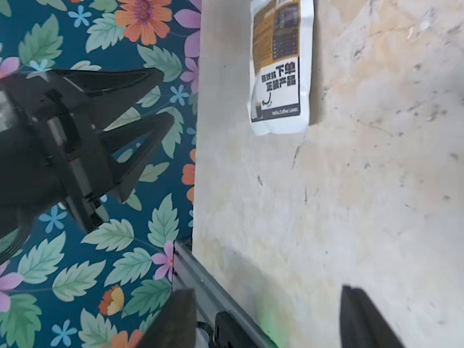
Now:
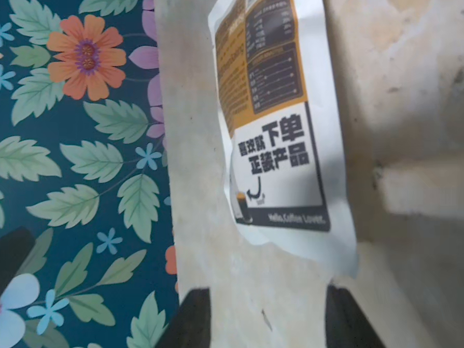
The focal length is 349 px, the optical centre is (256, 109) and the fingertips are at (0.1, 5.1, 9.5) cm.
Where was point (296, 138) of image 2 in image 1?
[291, 72]
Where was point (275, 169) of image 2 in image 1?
[279, 87]
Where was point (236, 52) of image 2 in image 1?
[267, 28]
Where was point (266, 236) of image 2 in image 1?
[268, 127]
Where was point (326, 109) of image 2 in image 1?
[306, 62]
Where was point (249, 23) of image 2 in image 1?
[276, 14]
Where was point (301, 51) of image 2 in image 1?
[300, 33]
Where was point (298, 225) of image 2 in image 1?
[286, 114]
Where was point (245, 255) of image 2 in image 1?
[252, 146]
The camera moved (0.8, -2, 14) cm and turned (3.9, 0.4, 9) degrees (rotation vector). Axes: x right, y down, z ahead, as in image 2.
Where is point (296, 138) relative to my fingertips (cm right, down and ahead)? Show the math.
Match in image 1: (291, 72)
Lens distortion: small, but non-square pixels can throw off triangulation
Estimated depth ~ 12.4 cm
Right of the camera = (x - centre x) * depth / focal length = (296 - 256) * 12.4 / 349 = 1.4 cm
Down from the camera = (y - centre y) * depth / focal length = (138 - 109) * 12.4 / 349 = 1.0 cm
From the fingertips = (right, down, depth) - fingertips = (1.4, 1.0, 12.4) - (0.1, 5.1, 9.5) = (1.3, -4.1, 2.9) cm
If I closed now, would that point be between the fingertips? no
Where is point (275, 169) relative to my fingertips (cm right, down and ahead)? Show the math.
Match in image 1: (279, 87)
Lens distortion: small, but non-square pixels can throw off triangulation
Estimated depth ~ 13.7 cm
Right of the camera ~ 0.7 cm
Down from the camera ~ 2.2 cm
From the fingertips = (right, down, depth) - fingertips = (0.7, 2.2, 13.7) - (0.1, 5.1, 9.5) = (0.6, -2.9, 4.2) cm
If I closed now, would that point be between the fingertips? no
